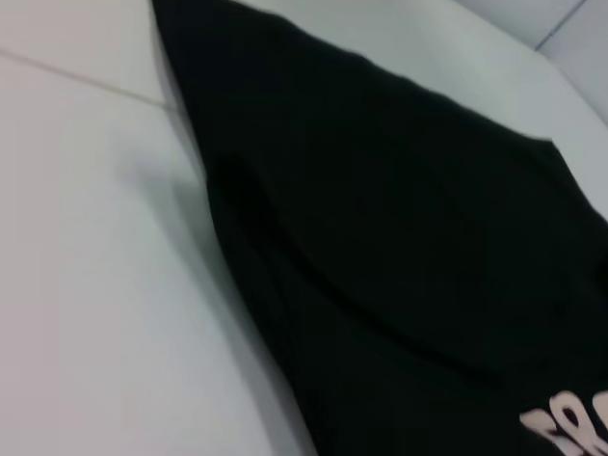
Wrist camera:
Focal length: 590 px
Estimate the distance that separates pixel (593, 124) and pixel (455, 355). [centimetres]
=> 78.9
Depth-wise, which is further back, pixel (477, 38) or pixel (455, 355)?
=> pixel (477, 38)
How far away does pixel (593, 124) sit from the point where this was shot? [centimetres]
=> 97.5
